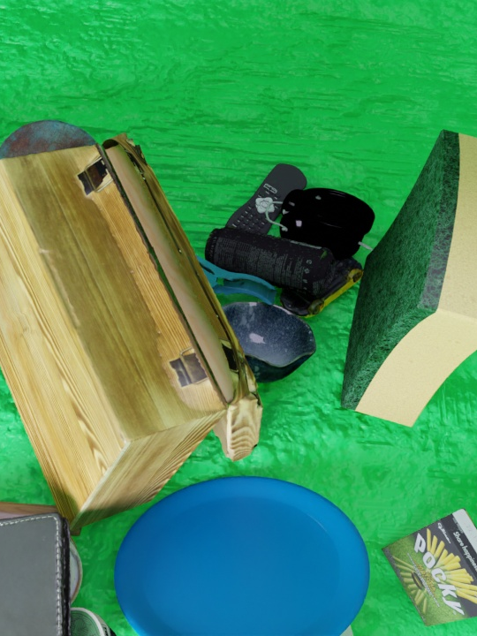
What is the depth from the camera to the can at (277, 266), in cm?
88.0
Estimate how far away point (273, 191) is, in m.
0.95
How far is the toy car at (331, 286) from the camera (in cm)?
90.0
